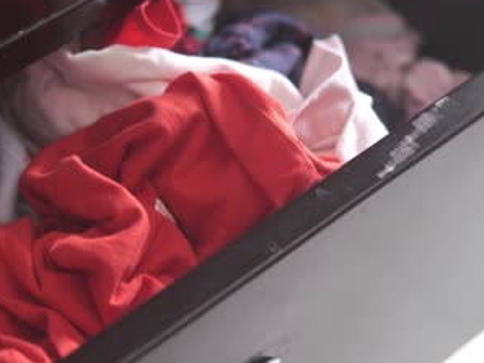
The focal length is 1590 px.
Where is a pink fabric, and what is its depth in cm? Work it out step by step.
Pixel: (152, 70)
Opposite edges: (22, 87), (370, 103)
Size in pixels = sqrt((370 - 22)**2 + (103 - 87)**2) = 348 px
True size ~ 30.2 cm
Distance from the camera = focal length * true size / size in pixels = 1590 * 30.2 / 348 = 138.0 cm
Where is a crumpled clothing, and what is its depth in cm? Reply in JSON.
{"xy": [111, 223], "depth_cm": 121.5}
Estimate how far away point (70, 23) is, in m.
1.23
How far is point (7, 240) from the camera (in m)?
1.23
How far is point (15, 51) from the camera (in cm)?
120.1
